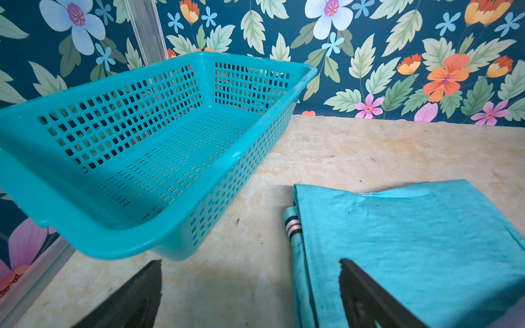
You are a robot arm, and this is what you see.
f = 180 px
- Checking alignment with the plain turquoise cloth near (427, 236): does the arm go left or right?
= right
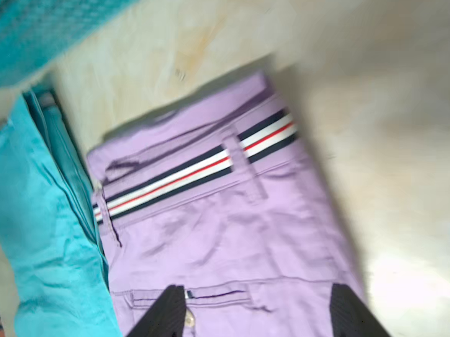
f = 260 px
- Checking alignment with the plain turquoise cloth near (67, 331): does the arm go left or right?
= left
